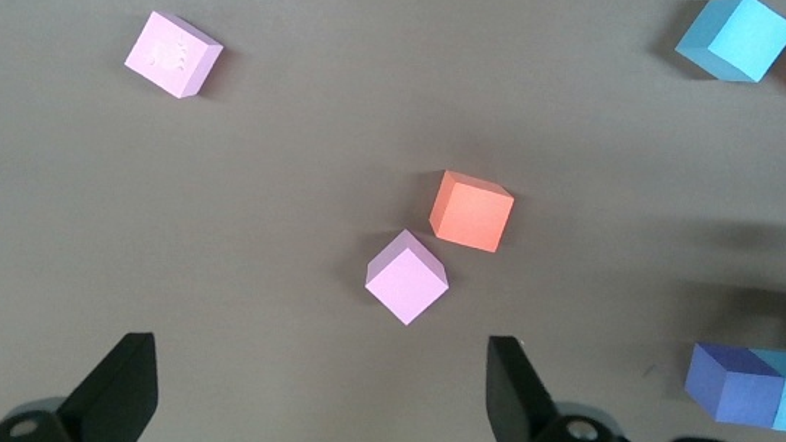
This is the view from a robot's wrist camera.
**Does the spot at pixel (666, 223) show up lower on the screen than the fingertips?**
No

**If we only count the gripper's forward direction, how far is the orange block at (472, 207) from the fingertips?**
39.1 centimetres

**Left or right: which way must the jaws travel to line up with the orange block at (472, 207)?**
Right

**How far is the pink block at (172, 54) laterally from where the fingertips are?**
Left 16.6 centimetres

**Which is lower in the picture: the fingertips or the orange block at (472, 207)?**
The fingertips

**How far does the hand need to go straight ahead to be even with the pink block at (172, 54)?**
38.5 centimetres

